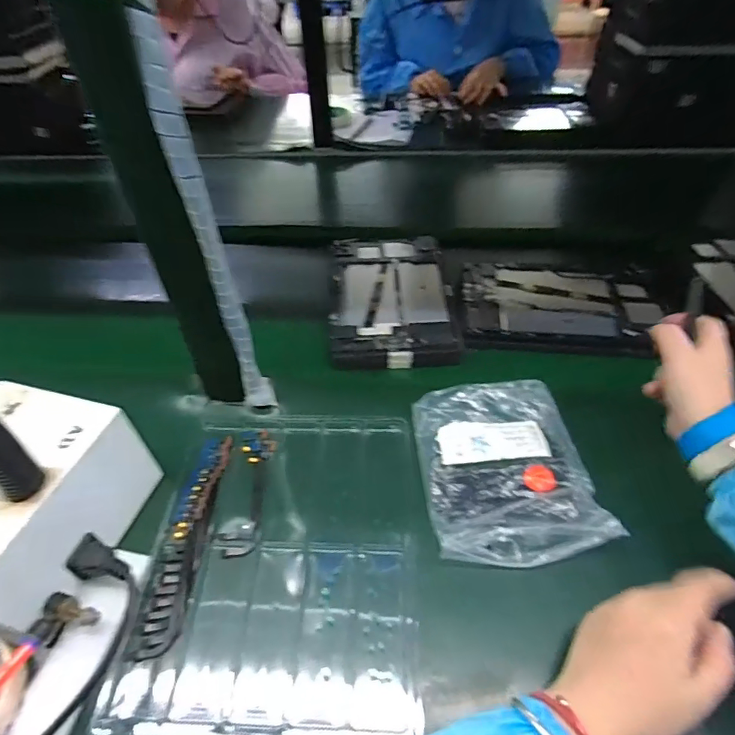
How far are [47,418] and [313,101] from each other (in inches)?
30.28

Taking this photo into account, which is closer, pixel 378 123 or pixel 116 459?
pixel 116 459

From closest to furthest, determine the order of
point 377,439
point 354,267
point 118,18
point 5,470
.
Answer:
point 118,18, point 5,470, point 377,439, point 354,267

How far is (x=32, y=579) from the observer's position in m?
0.333

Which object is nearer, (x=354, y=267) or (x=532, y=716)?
(x=532, y=716)

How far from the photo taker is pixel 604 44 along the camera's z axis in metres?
0.964

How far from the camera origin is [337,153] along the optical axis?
3.168 ft

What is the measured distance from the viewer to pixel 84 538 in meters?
0.371

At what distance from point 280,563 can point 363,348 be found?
0.254 meters

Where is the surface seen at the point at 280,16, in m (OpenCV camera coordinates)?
(-0.222, -0.899, 1.212)

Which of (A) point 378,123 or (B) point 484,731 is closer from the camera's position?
(B) point 484,731

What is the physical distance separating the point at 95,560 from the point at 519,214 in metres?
1.283

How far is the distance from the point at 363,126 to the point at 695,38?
61.9 centimetres

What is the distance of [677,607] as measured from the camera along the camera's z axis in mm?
291

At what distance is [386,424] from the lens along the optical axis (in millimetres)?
489

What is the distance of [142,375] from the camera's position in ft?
1.937

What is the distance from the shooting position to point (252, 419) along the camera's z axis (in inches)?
19.58

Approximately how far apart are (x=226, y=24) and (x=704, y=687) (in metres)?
1.490

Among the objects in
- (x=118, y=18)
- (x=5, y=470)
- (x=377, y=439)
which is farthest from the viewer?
(x=377, y=439)

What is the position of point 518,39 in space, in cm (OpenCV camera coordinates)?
(36.0, -78.3, 113.6)

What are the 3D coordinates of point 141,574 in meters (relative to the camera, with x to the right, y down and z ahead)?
(-0.184, 0.168, 0.384)

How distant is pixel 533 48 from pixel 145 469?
126.0 centimetres

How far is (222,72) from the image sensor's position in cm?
116.6
